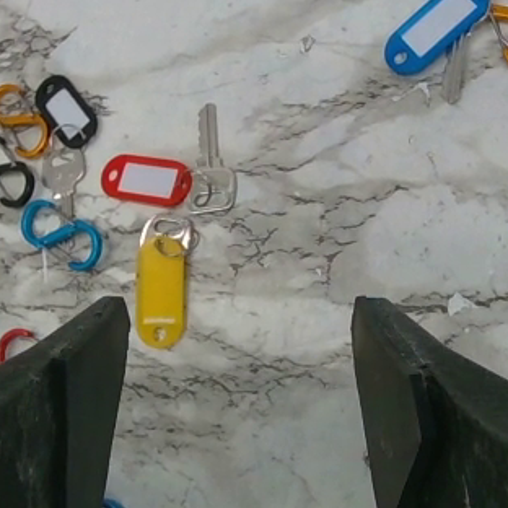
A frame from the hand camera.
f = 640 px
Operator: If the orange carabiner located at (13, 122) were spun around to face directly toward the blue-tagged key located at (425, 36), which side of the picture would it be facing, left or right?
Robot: right
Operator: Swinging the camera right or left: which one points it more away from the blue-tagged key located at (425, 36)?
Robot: left
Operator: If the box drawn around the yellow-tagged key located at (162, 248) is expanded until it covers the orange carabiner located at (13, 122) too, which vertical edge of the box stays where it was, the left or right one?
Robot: right
